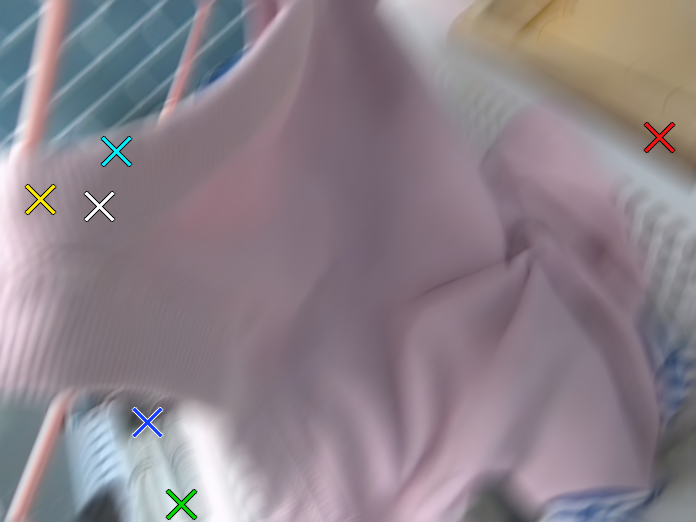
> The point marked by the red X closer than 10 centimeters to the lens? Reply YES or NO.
NO
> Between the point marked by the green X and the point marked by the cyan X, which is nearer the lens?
the point marked by the cyan X
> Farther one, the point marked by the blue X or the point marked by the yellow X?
the point marked by the blue X
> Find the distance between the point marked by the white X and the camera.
about 10.2 centimeters
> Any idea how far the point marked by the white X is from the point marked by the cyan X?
about 1.1 centimeters
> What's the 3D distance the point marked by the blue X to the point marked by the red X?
about 41.2 centimeters
